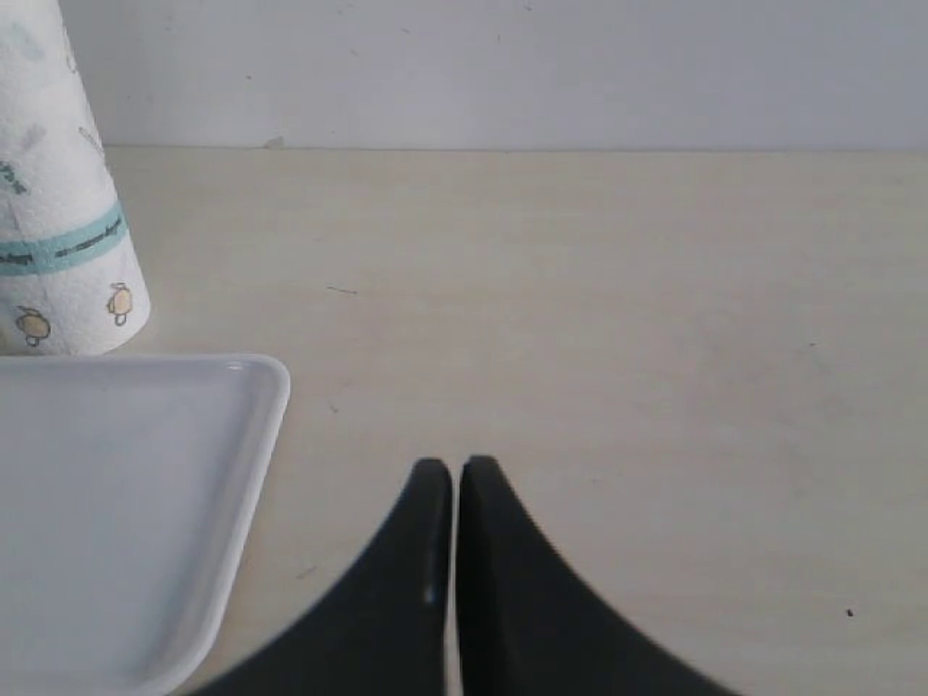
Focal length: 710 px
With axes x right, y down, z forward, give the vector in inches that goes from the camera to the roll. (-8.4, -0.7, 15.6)
